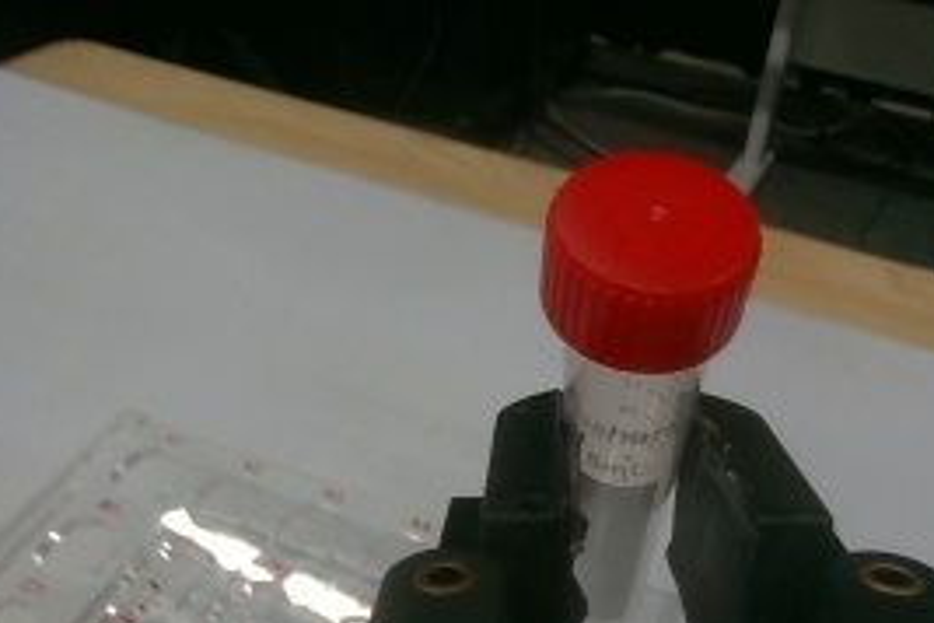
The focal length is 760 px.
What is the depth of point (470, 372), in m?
0.325
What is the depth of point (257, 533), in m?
0.183
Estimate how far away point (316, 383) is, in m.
0.317
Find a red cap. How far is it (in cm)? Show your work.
Location: (655, 222)
Edge pixels: (650, 155), (650, 372)
Size in pixels = 372 − 155 = 217 px
Real size ≈ 1.8 cm
Distance = focal length × real size / size in pixels = 760 × 1.8 / 217 = 6.3 cm
